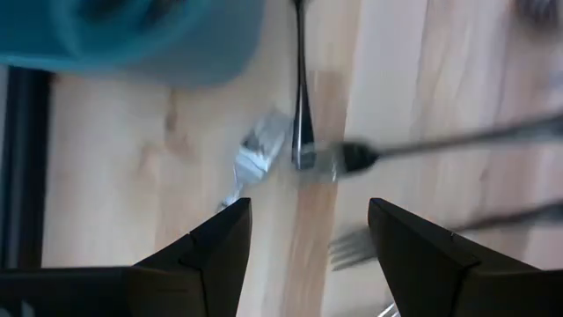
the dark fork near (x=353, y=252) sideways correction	Right: 1.5 inches
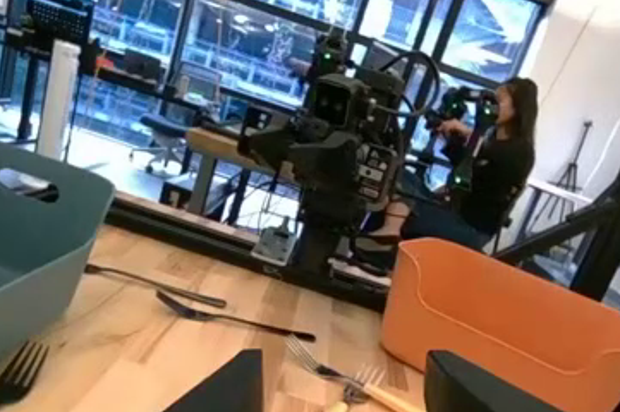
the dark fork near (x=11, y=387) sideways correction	Left: 7.8 inches
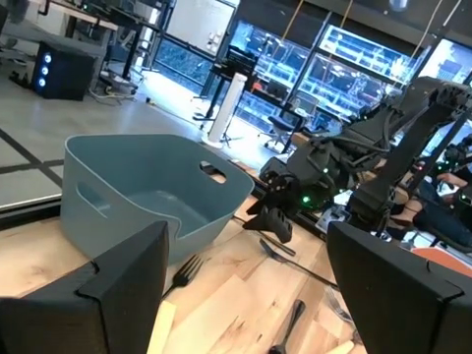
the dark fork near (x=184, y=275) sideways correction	Left: 2.3 inches
